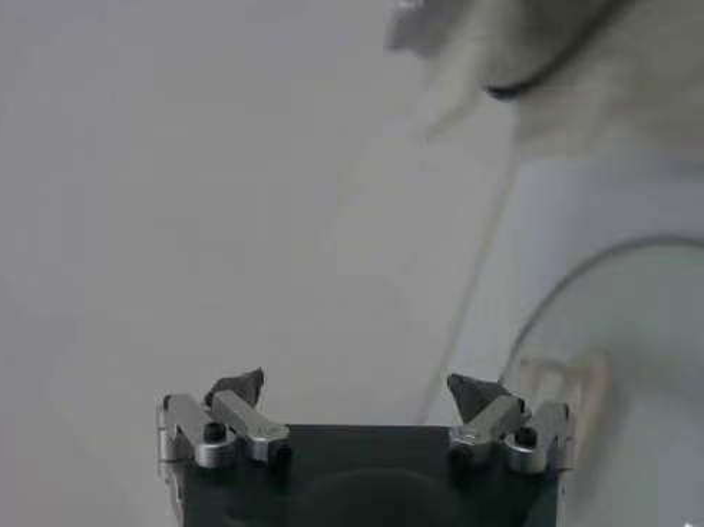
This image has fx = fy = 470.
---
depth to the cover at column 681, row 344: 0.279 m
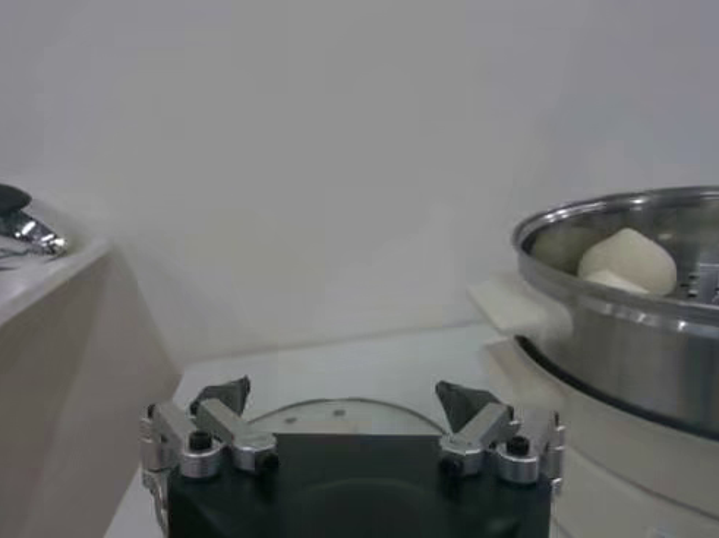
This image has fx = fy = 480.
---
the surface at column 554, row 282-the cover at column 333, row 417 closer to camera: The surface at column 554, row 282
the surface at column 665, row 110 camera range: 0.629 m
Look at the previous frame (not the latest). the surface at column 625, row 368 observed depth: 0.313 m
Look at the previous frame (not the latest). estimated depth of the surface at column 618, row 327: 0.331 m
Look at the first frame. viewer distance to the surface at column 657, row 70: 0.207 m
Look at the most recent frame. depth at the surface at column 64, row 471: 0.773 m
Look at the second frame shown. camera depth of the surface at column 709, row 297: 0.422 m
